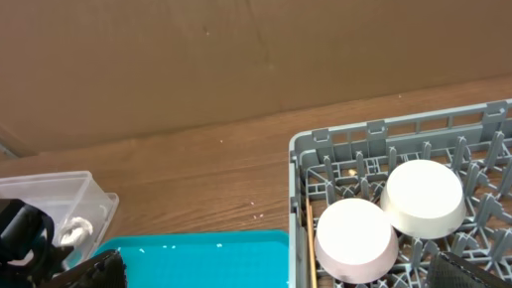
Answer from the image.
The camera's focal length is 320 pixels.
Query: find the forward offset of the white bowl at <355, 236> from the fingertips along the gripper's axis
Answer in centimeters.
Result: About 26.8 cm
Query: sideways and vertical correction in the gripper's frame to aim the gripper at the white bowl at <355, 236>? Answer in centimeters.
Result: 10.2 cm right; 20.8 cm down
